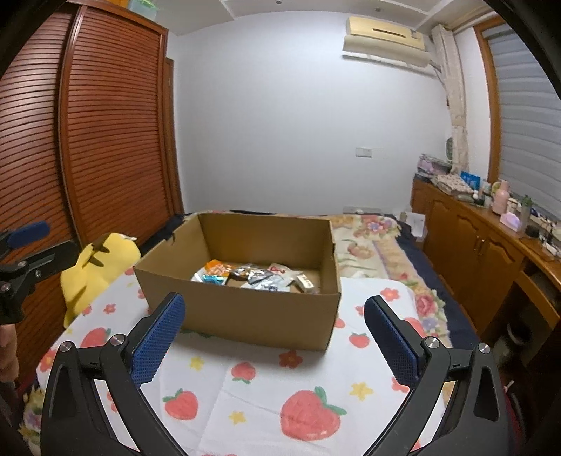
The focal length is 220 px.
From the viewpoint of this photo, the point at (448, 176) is 137 centimeters away.
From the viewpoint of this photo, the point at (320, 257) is 47 centimeters away.
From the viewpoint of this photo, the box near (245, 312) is 27 centimeters away.
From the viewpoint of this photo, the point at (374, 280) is 43 centimeters away.
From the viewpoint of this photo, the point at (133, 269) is 28 centimeters away.
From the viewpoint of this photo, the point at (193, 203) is 234 centimeters away.
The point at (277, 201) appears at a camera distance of 221 centimeters.
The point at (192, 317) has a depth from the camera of 30 centimeters.
